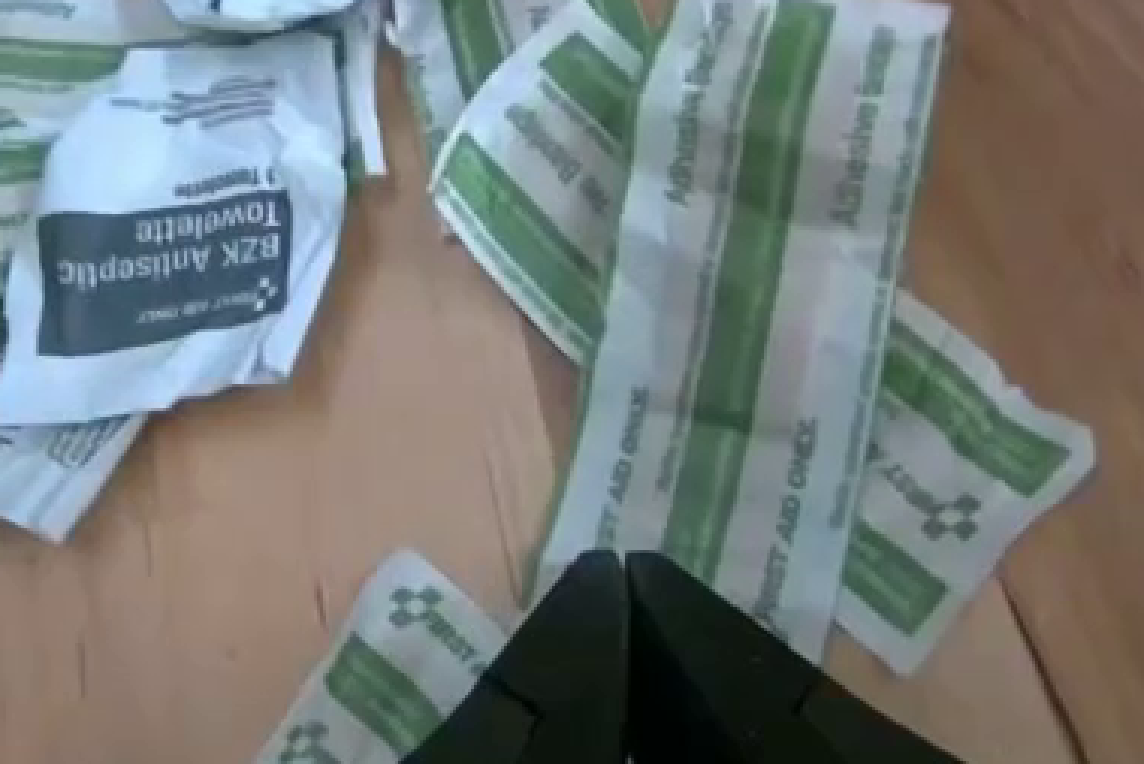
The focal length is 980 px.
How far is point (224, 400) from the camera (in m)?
0.132
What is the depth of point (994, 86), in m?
0.123
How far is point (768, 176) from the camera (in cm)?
11.9
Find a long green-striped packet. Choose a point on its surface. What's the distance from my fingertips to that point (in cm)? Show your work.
Where the fingertips would meet: pixel (634, 585), depth ~ 10.9 cm
Long green-striped packet: pixel (795, 61), depth ~ 11.9 cm
Ahead = object depth - fingertip depth = 11.9 - 10.9 = 1.0 cm
Right of the fingertips ~ 2.1 cm
Down from the fingertips ~ -6.2 cm
Distance = sqrt(ahead**2 + right**2 + down**2) = sqrt(1.0**2 + 2.1**2 + (-6.2)**2) = 6.6 cm
